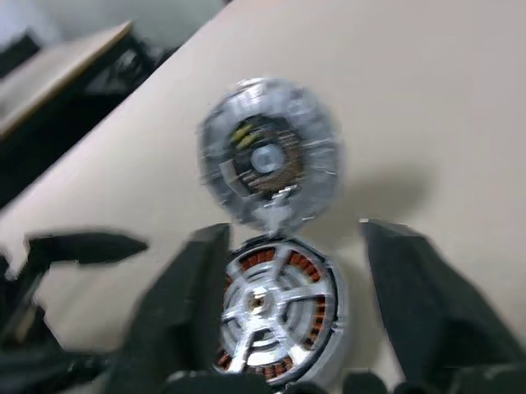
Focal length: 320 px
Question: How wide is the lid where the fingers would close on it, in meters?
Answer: 0.082

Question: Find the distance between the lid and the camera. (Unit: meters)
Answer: 0.182

